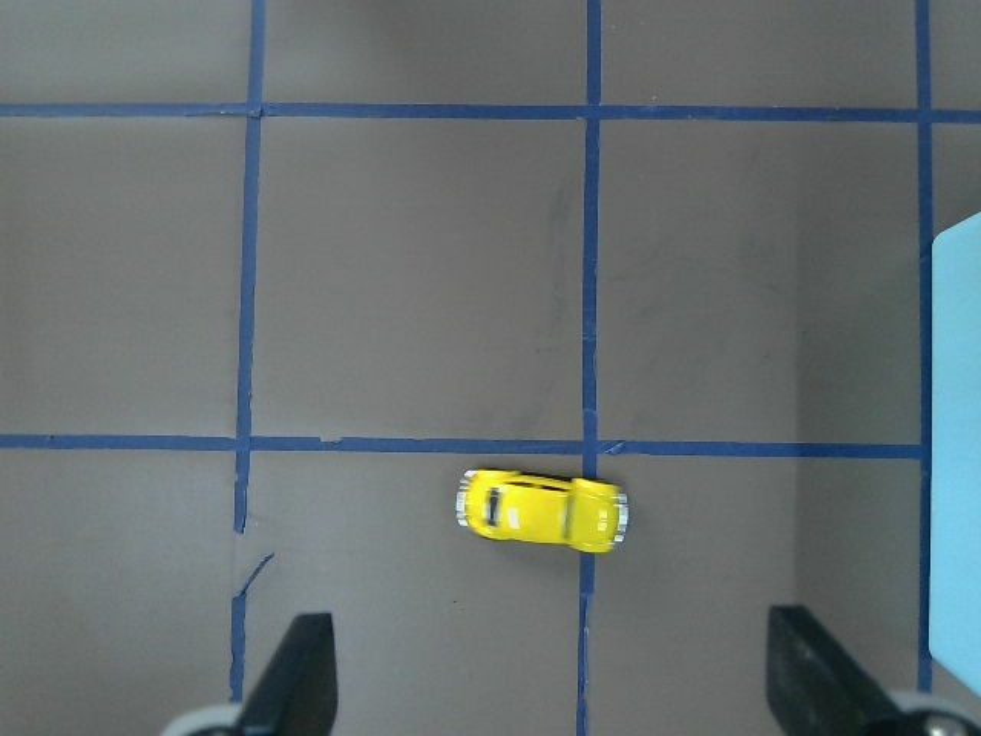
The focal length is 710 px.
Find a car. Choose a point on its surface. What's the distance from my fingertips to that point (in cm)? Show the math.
Where the fingertips would meet: at (547, 629), depth ~ 16.0 cm
Car: at (506, 505), depth ~ 47.4 cm
Forward = object depth - fingertip depth = 47.4 - 16.0 = 31.4 cm
Right of the fingertips ~ -0.6 cm
Down from the fingertips ~ 3.5 cm
Distance = sqrt(forward**2 + right**2 + down**2) = sqrt(31.4**2 + (-0.6)**2 + 3.5**2) = 31.6 cm
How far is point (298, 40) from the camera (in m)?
0.512
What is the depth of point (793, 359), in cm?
50.3
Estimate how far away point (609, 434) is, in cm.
50.4
